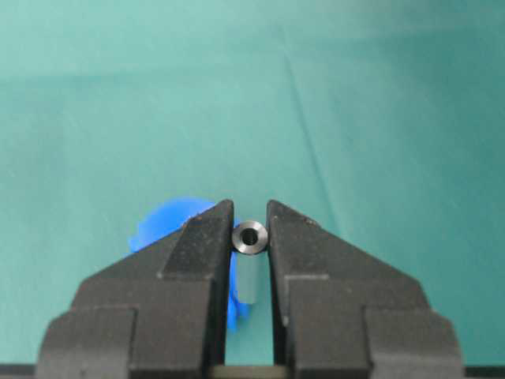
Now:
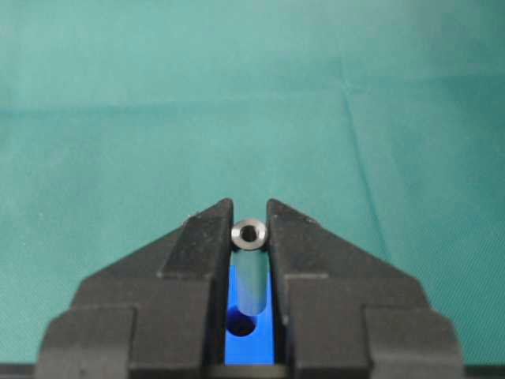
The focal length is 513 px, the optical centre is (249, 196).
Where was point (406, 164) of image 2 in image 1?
[344, 116]
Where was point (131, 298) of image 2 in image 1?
on the gripper
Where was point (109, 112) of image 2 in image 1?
[68, 83]
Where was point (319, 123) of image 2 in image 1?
[264, 84]
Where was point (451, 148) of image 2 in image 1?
[385, 100]
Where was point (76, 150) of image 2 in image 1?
[39, 119]
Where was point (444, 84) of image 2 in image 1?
[378, 44]
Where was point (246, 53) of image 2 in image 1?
[195, 24]
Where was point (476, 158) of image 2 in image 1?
[407, 108]
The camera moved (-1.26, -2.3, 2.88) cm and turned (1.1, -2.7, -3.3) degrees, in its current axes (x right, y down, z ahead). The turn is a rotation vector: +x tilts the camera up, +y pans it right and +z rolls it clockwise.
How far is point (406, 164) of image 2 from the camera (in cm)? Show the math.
Same point in image 1: (344, 116)
Lens distortion: small
Corrected for the turn = (344, 116) rotated by (-1.1, 2.7, 3.3) degrees = (373, 132)
Parallax in x = 373 − 406 = -33 px
Pixels from centre = 373 − 249 = 124 px
Depth = (focal length × move right − pixels from centre × move ahead) / parallax = (513 × (-1.26) − 124 × 2.88) / (-33) = (-646.38 − 357.12) / (-33) = -1003.5 / (-33) = 30.4 cm
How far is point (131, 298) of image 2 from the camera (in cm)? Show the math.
Same point in image 1: it moves with the camera, so can't triangulate
Depth by eye ≈ 8.8 cm
